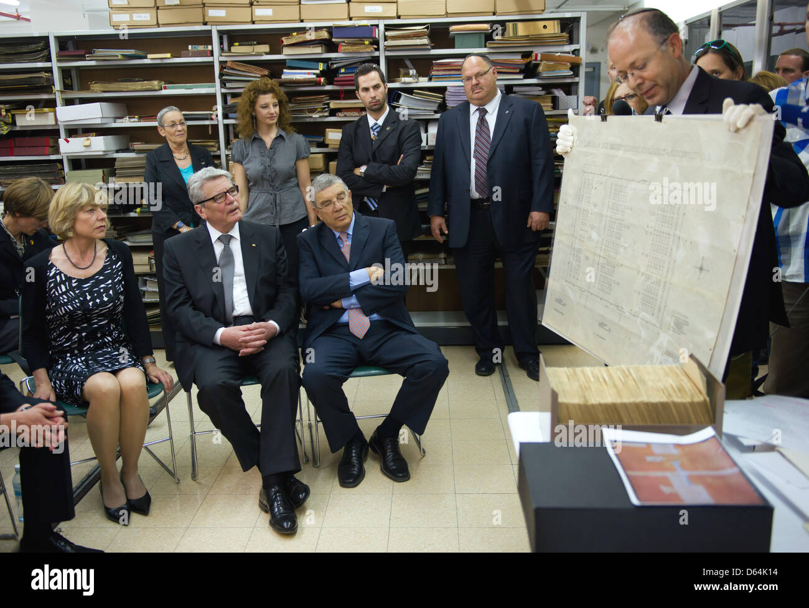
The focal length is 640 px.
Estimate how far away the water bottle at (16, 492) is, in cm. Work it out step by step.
Opposite edges: (15, 464), (19, 521)
Actual size ~ 24.9 cm
Size in pixels = sqrt((19 - 15)**2 + (521 - 464)**2) = 57 px
Distance from the camera = focal length * actual size / size in pixels = 640 * 24.9 / 57 = 279.6 cm
